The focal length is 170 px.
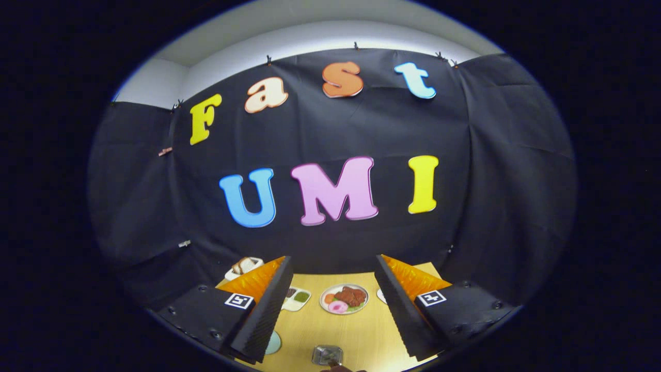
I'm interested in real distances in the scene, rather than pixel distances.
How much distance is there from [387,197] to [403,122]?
0.415 meters

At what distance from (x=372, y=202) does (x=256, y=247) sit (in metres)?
0.674

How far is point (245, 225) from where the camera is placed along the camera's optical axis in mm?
793

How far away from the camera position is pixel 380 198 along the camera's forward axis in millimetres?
747

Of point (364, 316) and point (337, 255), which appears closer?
point (364, 316)

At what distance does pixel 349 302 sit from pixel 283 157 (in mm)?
752

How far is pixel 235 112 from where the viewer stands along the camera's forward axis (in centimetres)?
67.2

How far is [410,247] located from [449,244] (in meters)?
0.286

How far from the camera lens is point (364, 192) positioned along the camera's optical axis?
74.2 cm

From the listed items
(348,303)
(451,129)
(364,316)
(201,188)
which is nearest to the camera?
(364,316)

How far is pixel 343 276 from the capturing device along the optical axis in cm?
76.6

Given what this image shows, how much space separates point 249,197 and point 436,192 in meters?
0.927

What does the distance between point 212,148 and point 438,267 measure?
158.1 cm

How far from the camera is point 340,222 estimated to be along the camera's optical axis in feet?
2.540

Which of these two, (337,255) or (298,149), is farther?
(337,255)

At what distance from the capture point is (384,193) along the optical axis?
29.23 inches

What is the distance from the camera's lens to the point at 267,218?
78.0cm

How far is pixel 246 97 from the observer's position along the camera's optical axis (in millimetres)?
654

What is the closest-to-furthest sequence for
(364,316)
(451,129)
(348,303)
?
(364,316), (348,303), (451,129)

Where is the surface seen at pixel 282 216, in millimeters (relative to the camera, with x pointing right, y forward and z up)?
(-247, 776, -131)

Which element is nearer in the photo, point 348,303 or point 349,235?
point 348,303

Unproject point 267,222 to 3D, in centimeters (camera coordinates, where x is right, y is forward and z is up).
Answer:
(-33.1, 78.5, -16.8)

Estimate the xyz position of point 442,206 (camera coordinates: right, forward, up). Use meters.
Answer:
(0.565, 0.752, -0.081)
